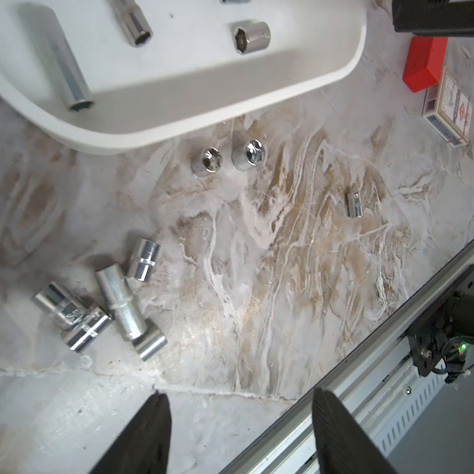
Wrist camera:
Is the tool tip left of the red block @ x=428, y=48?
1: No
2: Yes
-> 2
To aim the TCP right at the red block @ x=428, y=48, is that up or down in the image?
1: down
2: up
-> 2
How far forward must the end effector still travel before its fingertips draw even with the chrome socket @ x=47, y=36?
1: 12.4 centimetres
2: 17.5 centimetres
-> 1
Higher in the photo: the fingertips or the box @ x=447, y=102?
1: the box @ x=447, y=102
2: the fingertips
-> 1
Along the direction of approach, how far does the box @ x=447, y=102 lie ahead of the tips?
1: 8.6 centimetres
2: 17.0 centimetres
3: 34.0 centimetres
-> 3
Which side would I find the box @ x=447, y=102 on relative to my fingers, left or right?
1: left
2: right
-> 2
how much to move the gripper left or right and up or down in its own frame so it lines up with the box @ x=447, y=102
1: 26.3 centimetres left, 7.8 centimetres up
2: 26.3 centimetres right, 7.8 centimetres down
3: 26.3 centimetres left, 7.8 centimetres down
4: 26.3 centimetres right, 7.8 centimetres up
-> 4
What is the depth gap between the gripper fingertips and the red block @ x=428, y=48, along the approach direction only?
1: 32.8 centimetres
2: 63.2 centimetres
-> 1
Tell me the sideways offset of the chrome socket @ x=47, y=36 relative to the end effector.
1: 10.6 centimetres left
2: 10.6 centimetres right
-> 1
